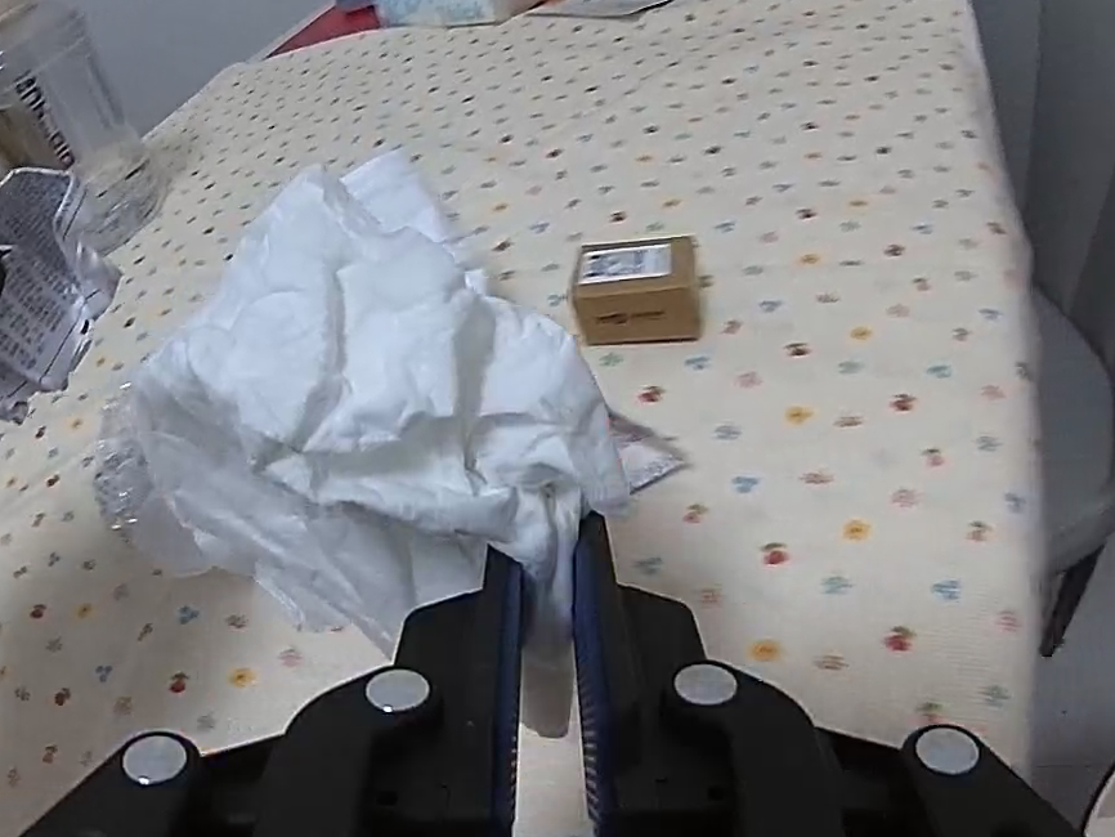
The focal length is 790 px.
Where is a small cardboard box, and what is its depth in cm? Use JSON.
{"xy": [640, 289], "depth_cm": 29.2}
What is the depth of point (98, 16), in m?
1.38
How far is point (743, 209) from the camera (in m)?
0.36
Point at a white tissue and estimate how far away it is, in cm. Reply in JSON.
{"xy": [354, 423], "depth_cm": 11.2}
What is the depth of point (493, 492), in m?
0.11
